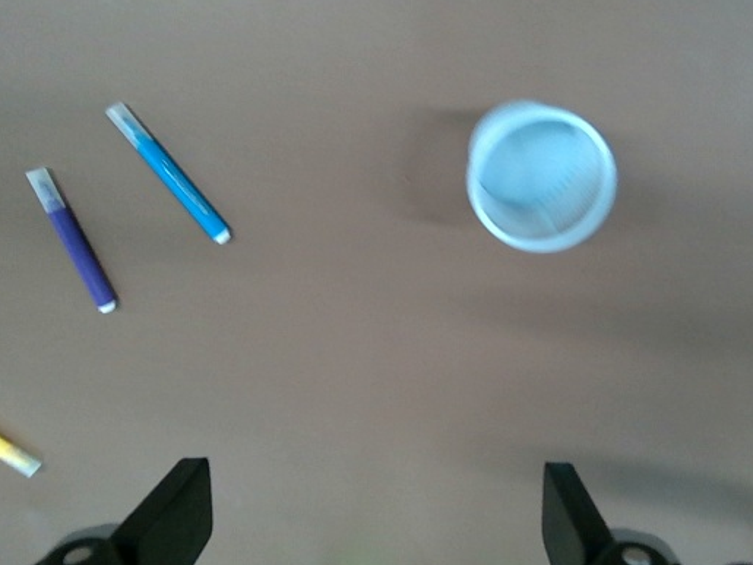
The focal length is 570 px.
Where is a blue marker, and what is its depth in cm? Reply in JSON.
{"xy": [129, 125], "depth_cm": 44.8}
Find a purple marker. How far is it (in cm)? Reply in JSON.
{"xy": [60, 215], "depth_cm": 47.5}
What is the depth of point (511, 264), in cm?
48.1
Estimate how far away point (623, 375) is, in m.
0.52
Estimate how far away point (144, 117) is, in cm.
45.1
